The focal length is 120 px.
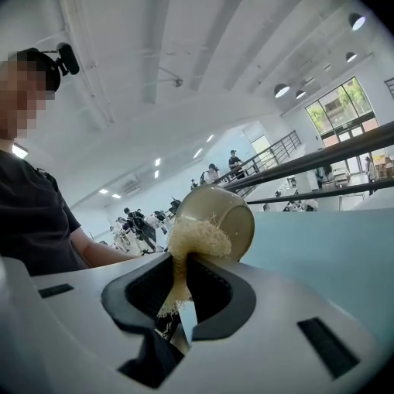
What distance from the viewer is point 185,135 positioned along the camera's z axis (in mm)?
2939

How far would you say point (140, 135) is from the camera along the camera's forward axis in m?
2.428

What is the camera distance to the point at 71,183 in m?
1.761

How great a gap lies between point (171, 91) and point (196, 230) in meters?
3.708

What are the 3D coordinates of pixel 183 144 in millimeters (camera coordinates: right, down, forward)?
(-326, -1408, 2935)

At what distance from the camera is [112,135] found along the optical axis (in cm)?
210.5

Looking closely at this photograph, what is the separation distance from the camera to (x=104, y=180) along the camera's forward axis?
7.005 ft

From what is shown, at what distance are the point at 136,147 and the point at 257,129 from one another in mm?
5209

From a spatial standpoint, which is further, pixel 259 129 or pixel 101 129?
pixel 259 129

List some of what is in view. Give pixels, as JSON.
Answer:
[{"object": "bowl", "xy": [231, 214]}]

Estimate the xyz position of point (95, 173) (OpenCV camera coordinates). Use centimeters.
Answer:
(-230.3, -53.8, 202.1)

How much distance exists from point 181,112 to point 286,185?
5074 mm

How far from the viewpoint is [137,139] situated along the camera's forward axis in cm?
240.7

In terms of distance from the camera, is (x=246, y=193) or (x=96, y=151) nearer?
(x=96, y=151)

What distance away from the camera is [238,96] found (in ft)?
11.835

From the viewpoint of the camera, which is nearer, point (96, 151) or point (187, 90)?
point (96, 151)

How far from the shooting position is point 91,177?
1994 mm

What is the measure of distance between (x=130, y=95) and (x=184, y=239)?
3.248m
